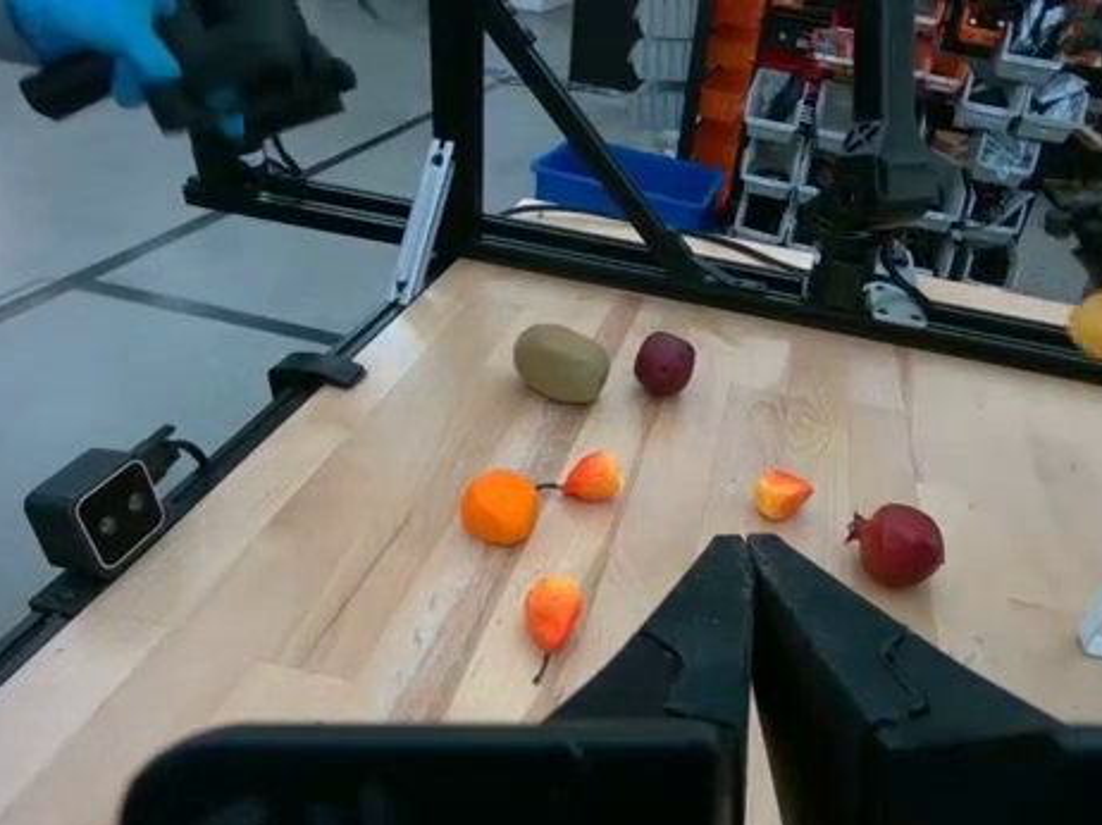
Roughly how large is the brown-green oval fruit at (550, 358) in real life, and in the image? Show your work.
Physical size ≈ 6.9 cm
Endpoints: (516, 342), (601, 384)
Apparent size = √((601 - 516)² + (384 - 342)²) = 95 px
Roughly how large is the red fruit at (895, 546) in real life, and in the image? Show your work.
Physical size ≈ 4.7 cm
Endpoints: (861, 558), (940, 531)
Apparent size = √((940 - 861)² + (558 - 531)²) = 83 px
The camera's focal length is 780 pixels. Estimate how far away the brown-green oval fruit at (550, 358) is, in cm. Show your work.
Distance from the camera = focal length · physical size / apparent size = 780 · 6.9 / 95 = 56.7 cm
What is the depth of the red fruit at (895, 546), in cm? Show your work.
Distance from the camera = focal length · physical size / apparent size = 780 · 4.7 / 83 = 44.2 cm
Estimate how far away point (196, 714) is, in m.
0.331
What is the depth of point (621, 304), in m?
0.706
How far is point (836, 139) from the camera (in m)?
2.214
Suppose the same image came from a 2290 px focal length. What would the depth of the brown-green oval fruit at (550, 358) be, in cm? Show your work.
Distance from the camera = focal length · physical size / apparent size = 2290 · 6.9 / 95 = 166.3 cm
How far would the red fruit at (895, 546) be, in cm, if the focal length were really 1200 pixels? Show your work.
Distance from the camera = focal length · physical size / apparent size = 1200 · 4.7 / 83 = 68.0 cm
